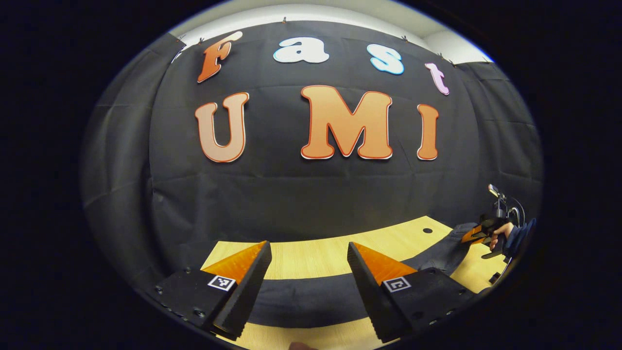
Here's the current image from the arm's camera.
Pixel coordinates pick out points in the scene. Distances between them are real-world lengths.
I'd like to know the distance between pixel (200, 186) and pixel (205, 95).

The segment joining pixel (200, 186) and pixel (205, 95) has a length of 431 mm.

What's nearer the camera in this picture, pixel (361, 234) or pixel (320, 258)?

Comparing pixel (361, 234) and pixel (320, 258), the smaller distance from the camera belongs to pixel (320, 258).

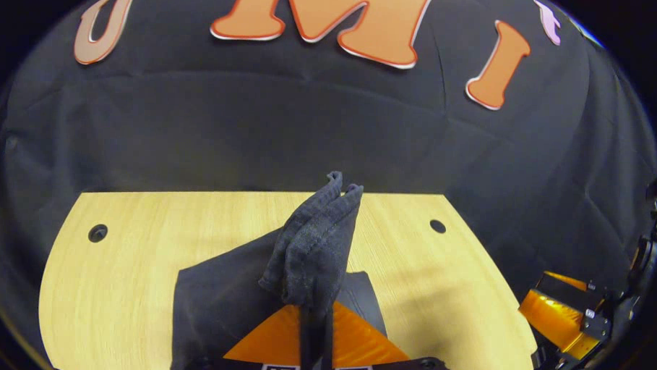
I'd like to know the distance between pixel (223, 160) and pixel (186, 339).

The segment joining pixel (223, 160) and pixel (186, 339) has a length of 394 mm.

What's nearer the camera in this picture, pixel (303, 308) or pixel (246, 124)?

Comparing pixel (303, 308) and pixel (246, 124), the smaller distance from the camera belongs to pixel (303, 308).

